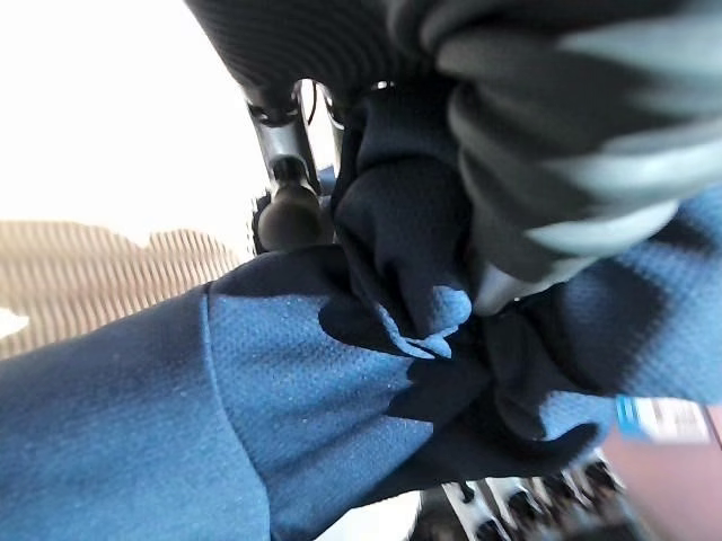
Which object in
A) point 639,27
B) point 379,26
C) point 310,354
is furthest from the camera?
point 310,354

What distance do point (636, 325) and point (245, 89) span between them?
0.098m

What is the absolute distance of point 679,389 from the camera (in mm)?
65

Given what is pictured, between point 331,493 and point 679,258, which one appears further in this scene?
point 331,493

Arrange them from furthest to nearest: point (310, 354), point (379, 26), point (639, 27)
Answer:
point (310, 354)
point (379, 26)
point (639, 27)

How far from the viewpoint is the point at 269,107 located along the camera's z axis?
9.4 centimetres

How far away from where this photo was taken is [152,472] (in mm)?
79

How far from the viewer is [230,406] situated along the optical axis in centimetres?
8.1

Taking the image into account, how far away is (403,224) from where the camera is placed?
0.072 m

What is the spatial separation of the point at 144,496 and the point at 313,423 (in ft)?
0.128

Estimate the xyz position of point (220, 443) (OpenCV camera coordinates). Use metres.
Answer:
(-0.034, 0.035, 0.082)

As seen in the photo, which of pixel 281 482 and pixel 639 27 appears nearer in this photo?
pixel 639 27

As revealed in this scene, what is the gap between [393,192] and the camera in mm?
73

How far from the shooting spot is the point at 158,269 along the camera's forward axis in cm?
24.4

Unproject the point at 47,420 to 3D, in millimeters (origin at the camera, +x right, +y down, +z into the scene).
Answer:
(-71, 29, 78)

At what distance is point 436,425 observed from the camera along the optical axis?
96mm

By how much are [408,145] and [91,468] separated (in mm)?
96

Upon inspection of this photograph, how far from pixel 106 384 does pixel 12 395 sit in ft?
0.080

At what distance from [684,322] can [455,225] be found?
1.69 inches

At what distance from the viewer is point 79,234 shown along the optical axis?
8.54 inches

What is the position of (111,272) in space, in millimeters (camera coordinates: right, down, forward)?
(-163, -12, 224)

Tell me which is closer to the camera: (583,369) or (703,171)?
(703,171)

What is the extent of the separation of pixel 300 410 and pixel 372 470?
2.9 cm
